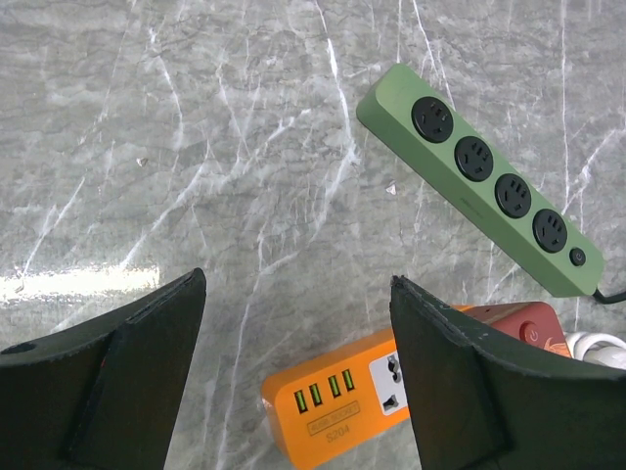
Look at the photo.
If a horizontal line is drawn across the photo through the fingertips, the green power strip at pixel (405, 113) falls above it.
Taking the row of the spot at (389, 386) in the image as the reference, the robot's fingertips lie above it.
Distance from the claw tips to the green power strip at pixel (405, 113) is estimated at 184 mm.
